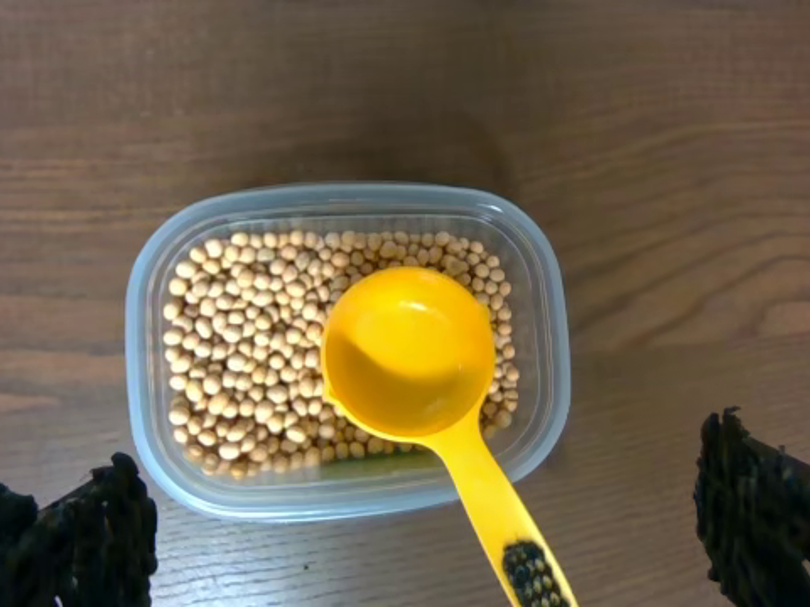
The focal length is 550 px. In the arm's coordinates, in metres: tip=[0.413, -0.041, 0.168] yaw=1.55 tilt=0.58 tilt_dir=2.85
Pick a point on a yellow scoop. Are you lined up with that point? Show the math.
Yellow scoop: pixel (419, 380)
Going straight down, the gripper lands at: (350, 427)
Error right in the image ≈ 0.026 m
Error up in the image ≈ 0.020 m
Image right, in the arm's axes = (cos(yaw), sin(yaw)) = (cos(1.55), sin(1.55)) = (0.021, 1.000)
Image up, in the arm's axes = (-sin(yaw), cos(yaw)) = (-1.000, 0.021)
Move = error right * image right + error up * image up = 0.026 * (0.021, 1.000) + 0.020 * (-1.000, 0.021) = (-0.019, 0.026) m
Target = tip + move = (0.413, -0.041) + (-0.019, 0.026) = (0.394, -0.015) m
Length of the move = sqrt((-0.019)^2 + 0.026^2) = 0.032 m
Lined up (within 0.02 m)? 0.032 >= 0.02, so no
